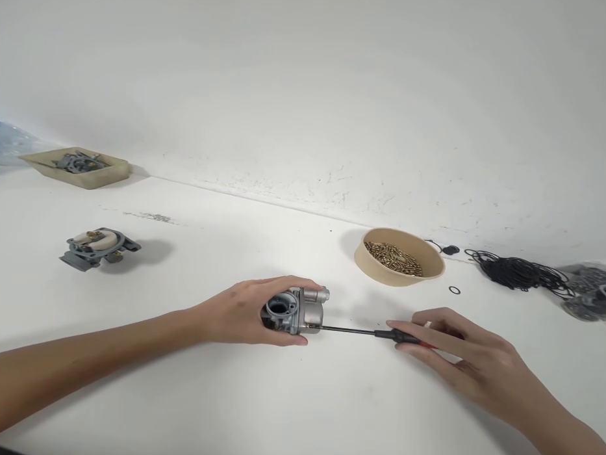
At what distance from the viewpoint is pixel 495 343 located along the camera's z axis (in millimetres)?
199

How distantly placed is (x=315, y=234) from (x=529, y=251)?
481mm

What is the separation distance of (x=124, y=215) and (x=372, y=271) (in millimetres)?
480

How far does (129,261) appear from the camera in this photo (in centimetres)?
29.8

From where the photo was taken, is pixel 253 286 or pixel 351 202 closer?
pixel 253 286

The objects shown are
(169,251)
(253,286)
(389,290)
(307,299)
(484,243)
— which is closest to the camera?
(253,286)

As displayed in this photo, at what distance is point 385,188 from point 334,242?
0.176 metres

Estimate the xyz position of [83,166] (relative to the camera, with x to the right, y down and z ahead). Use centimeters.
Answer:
(-46.2, -17.0, 39.7)

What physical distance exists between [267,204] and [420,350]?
44.3cm

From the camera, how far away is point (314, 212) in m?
0.508

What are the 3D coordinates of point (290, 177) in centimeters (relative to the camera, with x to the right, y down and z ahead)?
(-2.8, -14.3, 44.6)

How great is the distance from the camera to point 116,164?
444 mm

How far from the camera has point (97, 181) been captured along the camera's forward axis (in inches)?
16.38

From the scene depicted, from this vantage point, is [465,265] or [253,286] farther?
[465,265]

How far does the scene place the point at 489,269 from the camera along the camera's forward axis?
440mm

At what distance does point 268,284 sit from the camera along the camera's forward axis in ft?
0.750

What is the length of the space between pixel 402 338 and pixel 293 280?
141mm

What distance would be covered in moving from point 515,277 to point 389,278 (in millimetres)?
268

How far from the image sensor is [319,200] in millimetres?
475

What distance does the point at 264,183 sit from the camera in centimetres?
47.1

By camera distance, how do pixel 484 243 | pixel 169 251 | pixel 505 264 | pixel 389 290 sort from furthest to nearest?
pixel 484 243 → pixel 505 264 → pixel 389 290 → pixel 169 251

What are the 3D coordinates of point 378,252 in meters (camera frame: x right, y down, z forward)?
(0.151, 0.066, 0.420)

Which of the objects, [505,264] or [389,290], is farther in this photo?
[505,264]
